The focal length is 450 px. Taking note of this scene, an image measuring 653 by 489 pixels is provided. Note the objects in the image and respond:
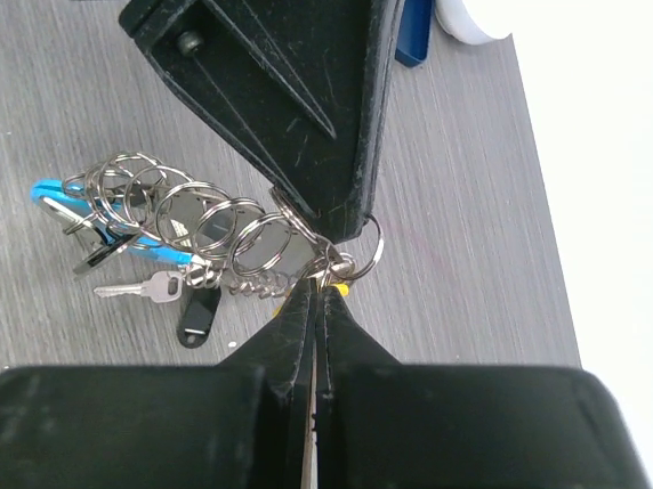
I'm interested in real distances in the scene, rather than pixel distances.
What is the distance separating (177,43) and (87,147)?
200 millimetres

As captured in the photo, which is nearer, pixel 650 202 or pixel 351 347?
pixel 351 347

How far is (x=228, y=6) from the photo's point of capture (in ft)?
0.350

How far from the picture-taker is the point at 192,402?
33 millimetres

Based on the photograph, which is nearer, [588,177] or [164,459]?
[164,459]

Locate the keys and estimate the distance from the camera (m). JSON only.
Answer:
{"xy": [152, 291], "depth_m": 0.293}

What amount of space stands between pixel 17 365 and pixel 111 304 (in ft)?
0.188

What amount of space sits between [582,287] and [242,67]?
663 mm

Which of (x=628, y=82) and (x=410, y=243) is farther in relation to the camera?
(x=628, y=82)

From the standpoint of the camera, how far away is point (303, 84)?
118 millimetres

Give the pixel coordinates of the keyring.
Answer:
(202,225)

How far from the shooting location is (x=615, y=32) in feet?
1.827

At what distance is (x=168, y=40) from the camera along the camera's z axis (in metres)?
0.111

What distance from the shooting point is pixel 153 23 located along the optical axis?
10.5cm

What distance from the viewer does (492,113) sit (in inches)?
22.17

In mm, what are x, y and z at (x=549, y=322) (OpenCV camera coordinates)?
(292, 102, 584)

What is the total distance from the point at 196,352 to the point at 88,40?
0.717ft

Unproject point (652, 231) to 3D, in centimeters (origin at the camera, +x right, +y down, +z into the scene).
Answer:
(41.5, -1.6, 56.6)

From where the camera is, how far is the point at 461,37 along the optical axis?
0.503 m
